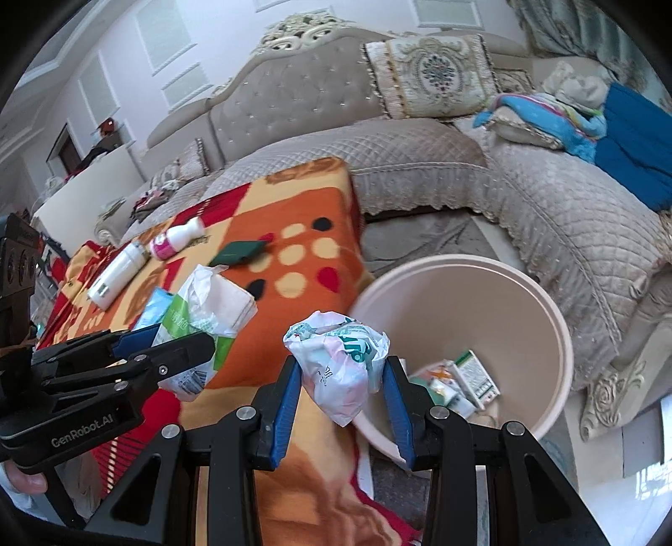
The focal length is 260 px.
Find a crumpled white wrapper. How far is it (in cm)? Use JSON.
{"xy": [340, 357], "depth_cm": 10.4}
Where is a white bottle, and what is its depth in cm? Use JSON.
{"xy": [117, 273], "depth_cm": 39.1}
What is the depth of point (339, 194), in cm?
38.6
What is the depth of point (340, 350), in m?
0.104
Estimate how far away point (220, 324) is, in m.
0.145
